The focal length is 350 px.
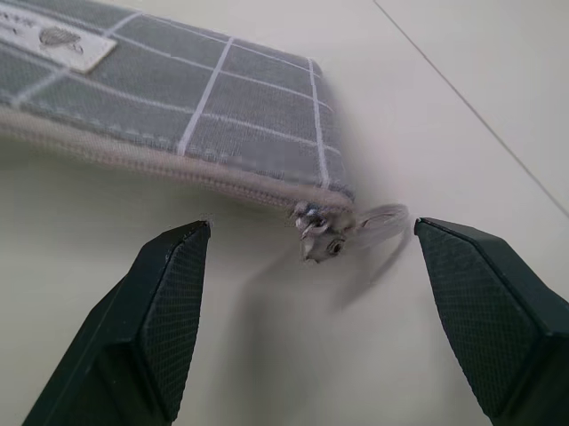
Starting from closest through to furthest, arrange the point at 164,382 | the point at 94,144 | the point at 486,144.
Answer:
the point at 164,382, the point at 94,144, the point at 486,144

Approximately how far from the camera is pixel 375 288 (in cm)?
12.3

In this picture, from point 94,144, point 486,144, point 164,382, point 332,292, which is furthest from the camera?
point 486,144

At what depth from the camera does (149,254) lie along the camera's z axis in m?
0.072

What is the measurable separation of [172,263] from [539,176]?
0.621ft

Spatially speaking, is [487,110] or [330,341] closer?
[330,341]

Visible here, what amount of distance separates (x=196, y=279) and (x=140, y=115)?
0.159ft

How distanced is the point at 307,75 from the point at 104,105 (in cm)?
9.7

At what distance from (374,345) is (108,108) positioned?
0.107 m

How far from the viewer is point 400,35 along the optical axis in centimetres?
23.0

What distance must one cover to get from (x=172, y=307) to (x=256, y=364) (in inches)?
1.83

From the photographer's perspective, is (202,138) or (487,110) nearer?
(202,138)

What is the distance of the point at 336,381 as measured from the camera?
0.106 m

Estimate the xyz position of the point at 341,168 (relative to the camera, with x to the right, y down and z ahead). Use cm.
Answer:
(1.9, -1.4, 10.9)

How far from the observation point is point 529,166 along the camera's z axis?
0.591ft

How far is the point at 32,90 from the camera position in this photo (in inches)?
3.52

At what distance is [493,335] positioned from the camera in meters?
0.066

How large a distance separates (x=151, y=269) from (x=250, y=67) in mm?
109

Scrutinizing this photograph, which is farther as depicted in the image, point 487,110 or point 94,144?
point 487,110

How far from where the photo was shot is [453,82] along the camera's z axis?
0.210 m

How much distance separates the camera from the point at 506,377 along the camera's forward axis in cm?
6.3

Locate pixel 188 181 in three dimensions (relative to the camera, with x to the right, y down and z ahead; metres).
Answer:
(-0.024, -0.008, 0.092)

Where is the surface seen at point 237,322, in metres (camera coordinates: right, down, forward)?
(-0.013, 0.034, 0.110)
